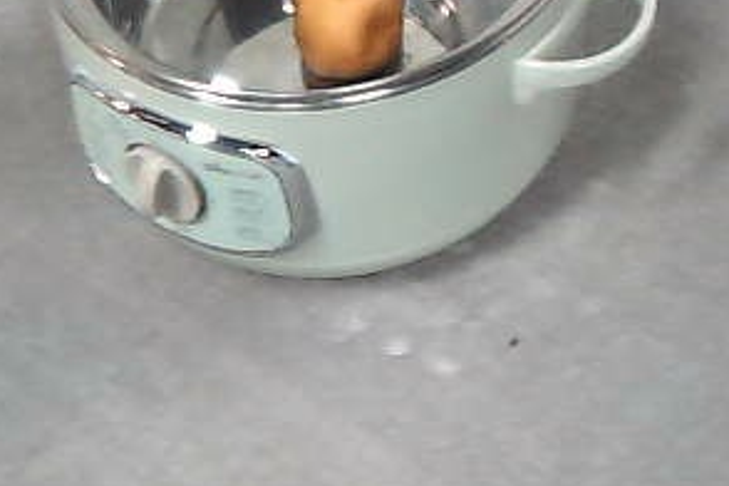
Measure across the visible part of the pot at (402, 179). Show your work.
Actual size: about 23.7 cm
Opposite edges: (60, 43), (645, 43)
Size in pixels = 645 - 60 = 585 px
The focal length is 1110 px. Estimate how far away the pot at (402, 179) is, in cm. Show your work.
Distance from the camera = focal length * actual size / size in pixels = 1110 * 23.7 / 585 = 45.0 cm
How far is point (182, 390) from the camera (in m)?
0.522
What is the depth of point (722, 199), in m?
0.545
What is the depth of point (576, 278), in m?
0.532
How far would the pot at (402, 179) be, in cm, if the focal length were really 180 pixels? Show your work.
Distance from the camera = focal length * actual size / size in pixels = 180 * 23.7 / 585 = 7.3 cm
